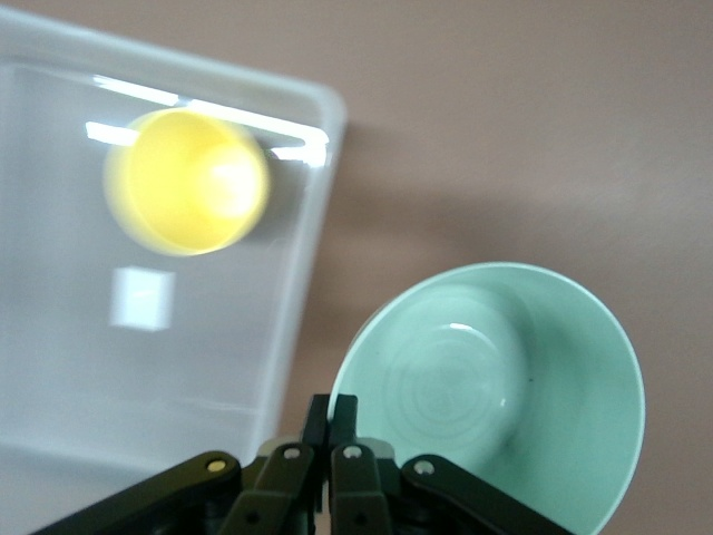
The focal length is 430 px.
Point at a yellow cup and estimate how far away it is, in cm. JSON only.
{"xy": [187, 181], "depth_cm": 30.0}
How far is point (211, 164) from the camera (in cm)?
30.6
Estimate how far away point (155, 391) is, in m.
0.343
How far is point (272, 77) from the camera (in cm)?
29.9
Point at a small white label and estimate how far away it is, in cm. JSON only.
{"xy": [140, 300], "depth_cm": 32.8}
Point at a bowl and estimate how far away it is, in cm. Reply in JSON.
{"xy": [501, 391], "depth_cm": 20.6}
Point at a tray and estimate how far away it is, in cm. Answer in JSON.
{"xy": [67, 378], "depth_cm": 33.8}
